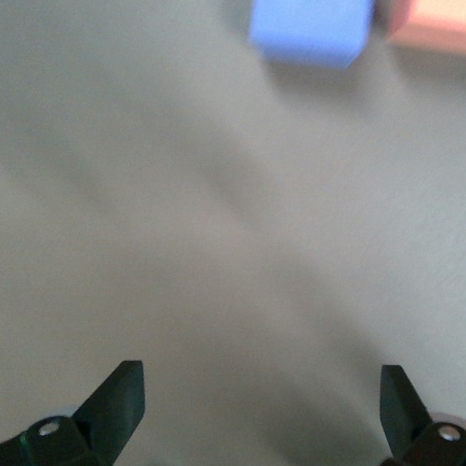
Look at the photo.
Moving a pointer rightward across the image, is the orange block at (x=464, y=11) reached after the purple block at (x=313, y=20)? Yes
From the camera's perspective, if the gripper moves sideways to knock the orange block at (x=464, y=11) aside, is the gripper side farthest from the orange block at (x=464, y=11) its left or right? Left
